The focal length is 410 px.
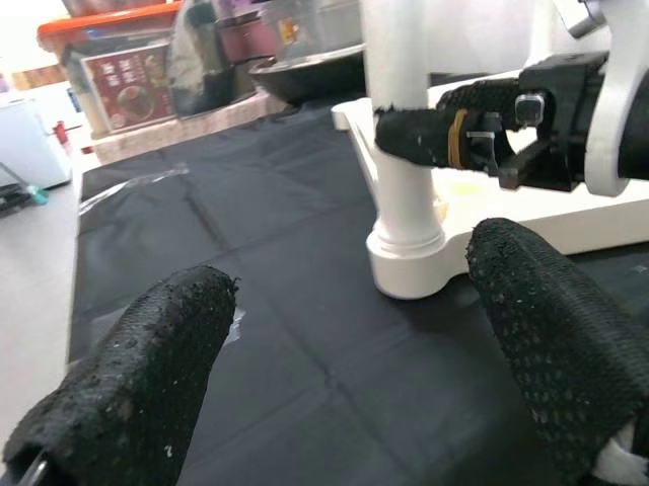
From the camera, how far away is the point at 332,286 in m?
0.322

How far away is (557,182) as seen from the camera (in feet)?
0.612

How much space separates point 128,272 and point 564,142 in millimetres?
370

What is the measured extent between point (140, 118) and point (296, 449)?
1047 mm

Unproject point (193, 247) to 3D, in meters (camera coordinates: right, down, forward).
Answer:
(-0.136, 0.006, 0.413)

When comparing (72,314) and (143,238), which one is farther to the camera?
(143,238)

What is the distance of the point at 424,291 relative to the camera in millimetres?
280

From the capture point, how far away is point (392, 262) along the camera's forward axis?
0.893 ft

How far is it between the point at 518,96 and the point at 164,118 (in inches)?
41.37

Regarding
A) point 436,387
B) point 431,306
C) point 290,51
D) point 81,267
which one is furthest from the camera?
point 290,51

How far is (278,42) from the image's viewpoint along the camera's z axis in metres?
0.988

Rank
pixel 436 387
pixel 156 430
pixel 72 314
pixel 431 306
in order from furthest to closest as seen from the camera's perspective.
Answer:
1. pixel 72 314
2. pixel 431 306
3. pixel 436 387
4. pixel 156 430

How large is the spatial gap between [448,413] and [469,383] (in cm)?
2.3

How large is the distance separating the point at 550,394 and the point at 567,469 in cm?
1.1

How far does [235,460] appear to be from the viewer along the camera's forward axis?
0.208 m

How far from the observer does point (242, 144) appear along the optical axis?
0.696 meters

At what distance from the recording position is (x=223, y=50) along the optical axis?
1142mm

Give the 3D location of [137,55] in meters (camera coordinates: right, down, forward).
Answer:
(-0.465, -0.449, 1.001)

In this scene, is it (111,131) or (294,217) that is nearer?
(294,217)

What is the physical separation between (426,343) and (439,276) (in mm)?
48

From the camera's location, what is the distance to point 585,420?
6.1 centimetres

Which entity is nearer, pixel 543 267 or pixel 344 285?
pixel 543 267

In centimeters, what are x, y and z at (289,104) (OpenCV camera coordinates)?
(-9.5, -31.9, 97.3)
